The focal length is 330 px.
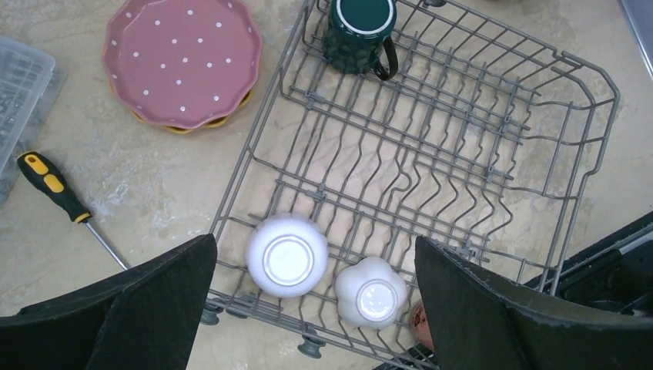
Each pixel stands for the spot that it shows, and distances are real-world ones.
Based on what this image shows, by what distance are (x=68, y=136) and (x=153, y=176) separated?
0.12 metres

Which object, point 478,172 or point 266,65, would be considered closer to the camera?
point 266,65

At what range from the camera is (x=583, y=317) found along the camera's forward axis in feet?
0.20

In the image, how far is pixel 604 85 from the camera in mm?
558

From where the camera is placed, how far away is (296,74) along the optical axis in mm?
475

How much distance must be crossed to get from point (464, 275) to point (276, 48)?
0.45 m

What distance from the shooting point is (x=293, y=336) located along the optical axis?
0.45m

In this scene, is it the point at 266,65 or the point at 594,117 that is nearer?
the point at 266,65

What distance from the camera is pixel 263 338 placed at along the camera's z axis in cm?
44.4

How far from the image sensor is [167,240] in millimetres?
435

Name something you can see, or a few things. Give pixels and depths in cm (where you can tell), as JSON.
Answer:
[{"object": "clear plastic box", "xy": [18, 92]}, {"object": "yellow-handled screwdriver", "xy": [58, 193], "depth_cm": 39.8}, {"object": "yellow plate", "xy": [181, 127], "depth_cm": 41.1}, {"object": "pink white-dotted plate", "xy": [183, 61], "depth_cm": 42.6}]

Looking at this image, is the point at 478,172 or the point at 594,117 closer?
the point at 478,172

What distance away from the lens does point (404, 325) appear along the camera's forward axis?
0.47m

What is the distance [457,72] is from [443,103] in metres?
0.06

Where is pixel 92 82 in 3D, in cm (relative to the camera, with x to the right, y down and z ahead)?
(-31.7, -13.7, 43.5)

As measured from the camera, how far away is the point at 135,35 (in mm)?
423

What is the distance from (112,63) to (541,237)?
25.89 inches

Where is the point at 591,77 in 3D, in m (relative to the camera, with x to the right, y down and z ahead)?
(0.439, -0.184, 0.555)
